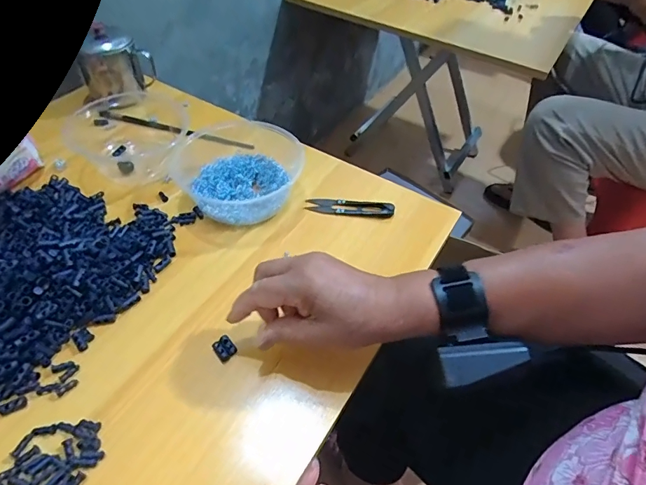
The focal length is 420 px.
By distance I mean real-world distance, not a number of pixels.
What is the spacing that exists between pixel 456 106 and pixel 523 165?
563mm

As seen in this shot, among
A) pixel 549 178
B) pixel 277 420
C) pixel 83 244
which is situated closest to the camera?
pixel 277 420

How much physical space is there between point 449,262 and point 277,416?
0.521 m

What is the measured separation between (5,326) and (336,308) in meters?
0.279

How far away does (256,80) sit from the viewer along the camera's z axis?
0.966 meters

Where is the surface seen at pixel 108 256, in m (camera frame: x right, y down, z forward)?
(-0.208, 0.013, 0.404)

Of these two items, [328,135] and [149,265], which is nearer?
[149,265]

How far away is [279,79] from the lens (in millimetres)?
1035

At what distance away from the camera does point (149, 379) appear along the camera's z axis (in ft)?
1.141

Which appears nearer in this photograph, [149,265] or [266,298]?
[266,298]

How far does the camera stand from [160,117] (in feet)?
1.886

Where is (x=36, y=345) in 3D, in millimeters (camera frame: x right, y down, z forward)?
(-241, 87, 350)

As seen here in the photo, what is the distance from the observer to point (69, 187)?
49.0cm

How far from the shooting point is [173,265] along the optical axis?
1.407 feet

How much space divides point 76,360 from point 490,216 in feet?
4.036

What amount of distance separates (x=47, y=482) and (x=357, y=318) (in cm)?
24.9

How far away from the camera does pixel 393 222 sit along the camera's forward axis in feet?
1.596

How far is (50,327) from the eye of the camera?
0.361 meters

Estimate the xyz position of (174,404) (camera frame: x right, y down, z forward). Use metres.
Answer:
(-0.120, 0.131, 0.337)

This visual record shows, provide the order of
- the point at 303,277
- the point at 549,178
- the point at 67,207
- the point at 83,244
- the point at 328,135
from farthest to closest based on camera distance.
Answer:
the point at 328,135
the point at 549,178
the point at 67,207
the point at 83,244
the point at 303,277

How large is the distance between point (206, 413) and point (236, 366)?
4.3cm

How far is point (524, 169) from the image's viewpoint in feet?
2.615

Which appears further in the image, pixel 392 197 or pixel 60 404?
pixel 392 197
